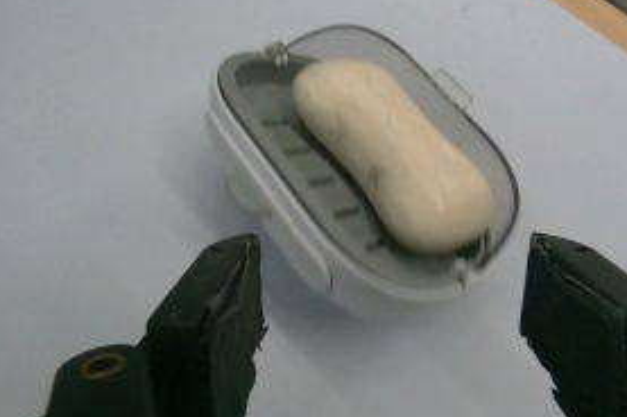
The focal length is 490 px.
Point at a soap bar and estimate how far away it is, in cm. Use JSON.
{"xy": [422, 180], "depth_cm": 16.2}
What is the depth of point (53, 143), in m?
0.23
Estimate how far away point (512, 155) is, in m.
0.25
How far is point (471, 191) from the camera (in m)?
0.16
